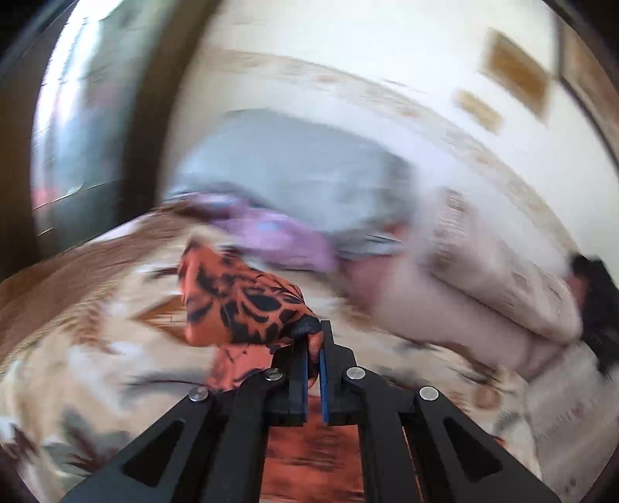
1. Distance of the spot at (x=281, y=250) from the lens, in mm?
The camera is 471 millimeters from the spot at (x=281, y=250).
2. From this vantage point, how far off is the spot at (x=362, y=308), in mm?
About 556 millimeters.
3. The spot at (x=130, y=341) is how far from the camera, in mm?
Maybe 251 millimeters.
4. I'm trying to tell which is farther from the camera, the spot at (x=341, y=77) or the spot at (x=191, y=227).
The spot at (x=341, y=77).
5. What's the as-the-crow-flies distance from the spot at (x=130, y=341) to the spot at (x=191, y=227), in mm?
Somewhere around 309 millimeters.
6. Is distance camera to the spot at (x=242, y=140) smaller than 1000 millimeters?
Yes
7. How far away does the spot at (x=402, y=237) sit from the point where this was shot, in mm?
The spot at (x=402, y=237) sits about 582 millimeters away.
8. Work out how far the spot at (x=281, y=250) is from the spot at (x=242, y=140). In mm, please.
I'd say 383 millimeters.
